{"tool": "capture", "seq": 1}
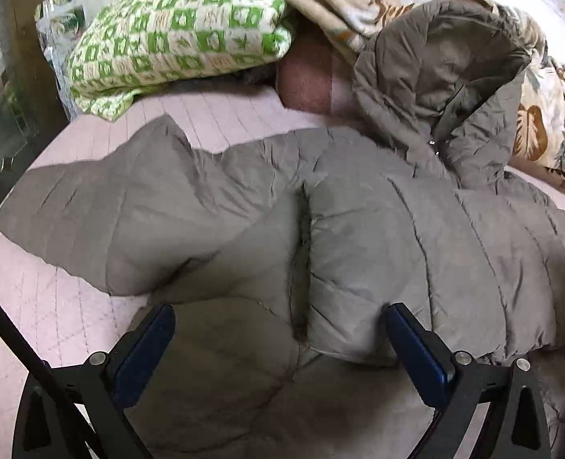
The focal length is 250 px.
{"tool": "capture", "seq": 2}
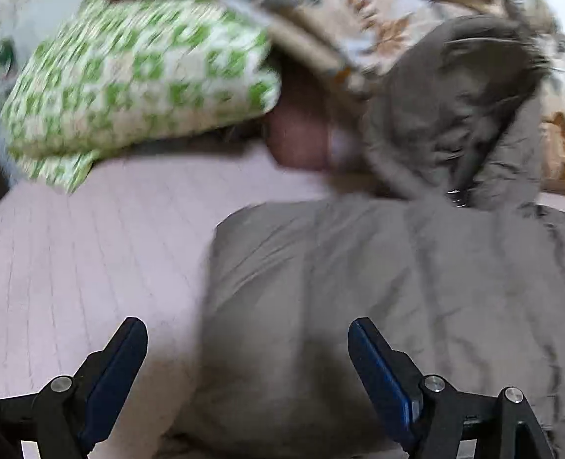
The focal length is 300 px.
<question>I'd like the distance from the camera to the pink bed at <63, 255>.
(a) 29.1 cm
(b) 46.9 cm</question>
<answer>a</answer>
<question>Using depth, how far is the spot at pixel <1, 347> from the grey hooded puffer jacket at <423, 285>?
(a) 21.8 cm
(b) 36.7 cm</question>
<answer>b</answer>
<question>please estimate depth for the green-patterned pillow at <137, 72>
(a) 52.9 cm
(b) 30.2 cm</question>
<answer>b</answer>
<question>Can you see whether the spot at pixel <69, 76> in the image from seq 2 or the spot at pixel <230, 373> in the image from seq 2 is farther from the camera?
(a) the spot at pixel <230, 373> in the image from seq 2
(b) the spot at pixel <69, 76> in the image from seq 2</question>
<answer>b</answer>
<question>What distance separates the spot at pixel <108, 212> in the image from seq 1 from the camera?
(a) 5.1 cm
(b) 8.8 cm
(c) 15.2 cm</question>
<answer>c</answer>
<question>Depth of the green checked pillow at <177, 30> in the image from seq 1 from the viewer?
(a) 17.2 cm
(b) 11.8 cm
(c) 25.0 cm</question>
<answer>c</answer>
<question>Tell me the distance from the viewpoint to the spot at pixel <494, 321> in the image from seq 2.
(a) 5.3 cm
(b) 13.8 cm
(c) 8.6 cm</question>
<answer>b</answer>
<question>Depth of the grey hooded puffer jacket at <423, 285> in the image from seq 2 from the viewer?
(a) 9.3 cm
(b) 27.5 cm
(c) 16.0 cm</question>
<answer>c</answer>
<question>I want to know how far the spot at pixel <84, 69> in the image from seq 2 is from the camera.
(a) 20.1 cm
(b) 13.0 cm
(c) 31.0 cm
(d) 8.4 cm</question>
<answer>c</answer>
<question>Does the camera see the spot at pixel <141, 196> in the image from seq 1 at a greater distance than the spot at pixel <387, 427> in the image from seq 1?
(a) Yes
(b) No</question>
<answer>a</answer>
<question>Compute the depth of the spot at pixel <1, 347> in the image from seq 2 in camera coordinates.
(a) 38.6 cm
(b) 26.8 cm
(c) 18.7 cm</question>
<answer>c</answer>
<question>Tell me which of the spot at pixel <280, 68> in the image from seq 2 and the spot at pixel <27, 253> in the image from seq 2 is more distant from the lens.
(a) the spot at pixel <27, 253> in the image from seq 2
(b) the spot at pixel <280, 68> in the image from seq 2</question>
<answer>b</answer>
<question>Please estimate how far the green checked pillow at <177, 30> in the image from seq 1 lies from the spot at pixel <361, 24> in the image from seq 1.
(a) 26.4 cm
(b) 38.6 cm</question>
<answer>a</answer>
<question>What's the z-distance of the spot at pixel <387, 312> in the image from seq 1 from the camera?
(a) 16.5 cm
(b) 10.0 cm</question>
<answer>b</answer>
